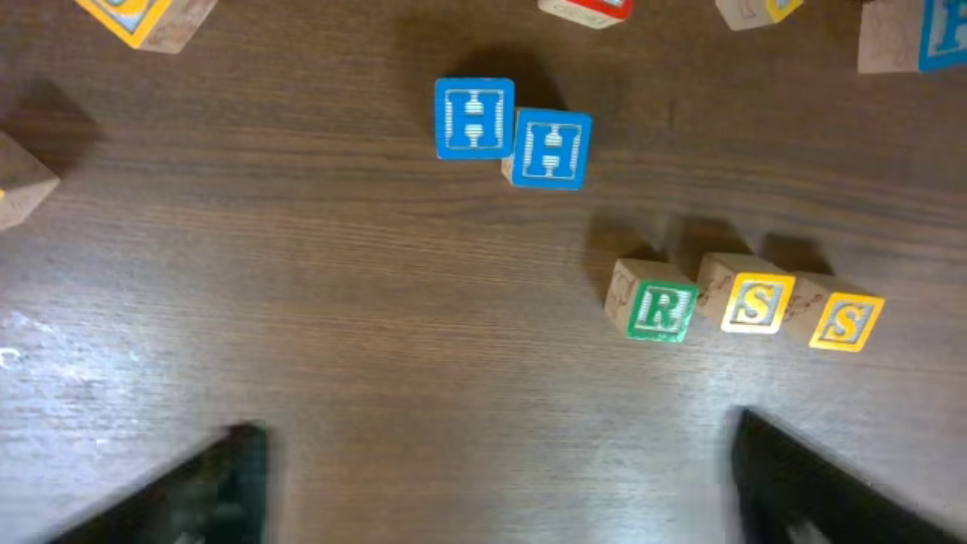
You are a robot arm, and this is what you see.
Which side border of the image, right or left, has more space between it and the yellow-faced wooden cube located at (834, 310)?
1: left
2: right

1

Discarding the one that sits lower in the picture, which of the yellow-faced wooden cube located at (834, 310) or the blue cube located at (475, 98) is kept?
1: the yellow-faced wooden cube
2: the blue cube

2

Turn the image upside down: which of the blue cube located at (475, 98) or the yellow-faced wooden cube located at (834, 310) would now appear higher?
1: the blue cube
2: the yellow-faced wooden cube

2

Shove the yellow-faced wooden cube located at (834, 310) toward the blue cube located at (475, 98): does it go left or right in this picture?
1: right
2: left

2

